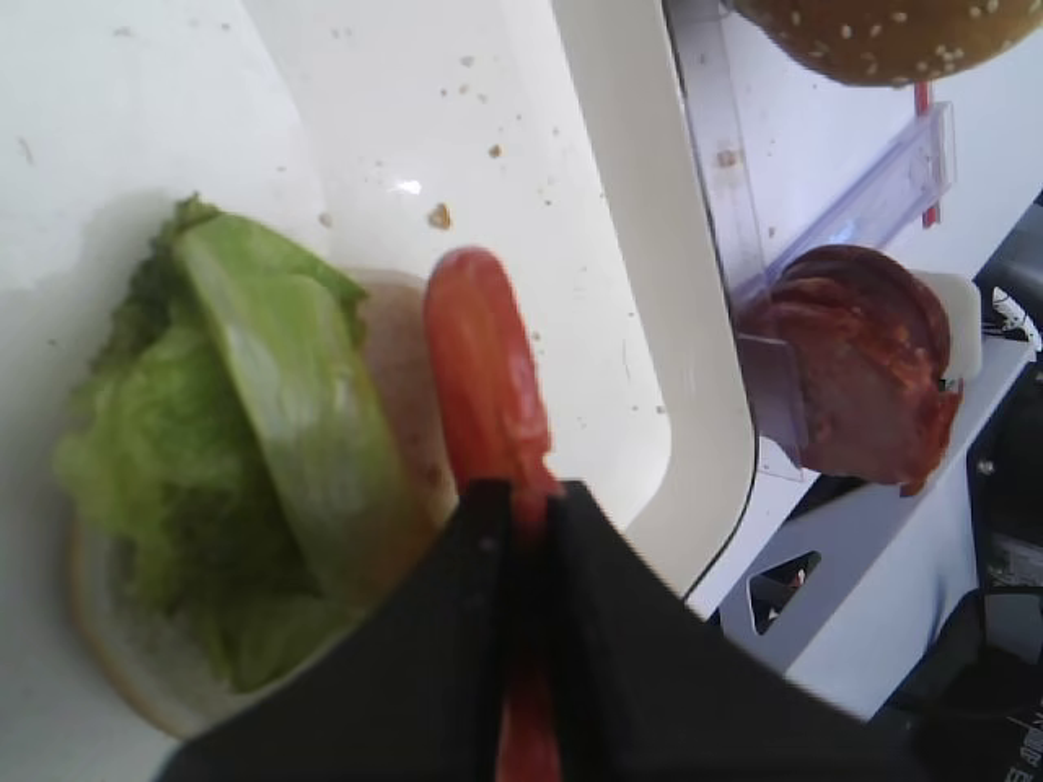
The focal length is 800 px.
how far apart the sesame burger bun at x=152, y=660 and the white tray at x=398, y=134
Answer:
about 4.1 in
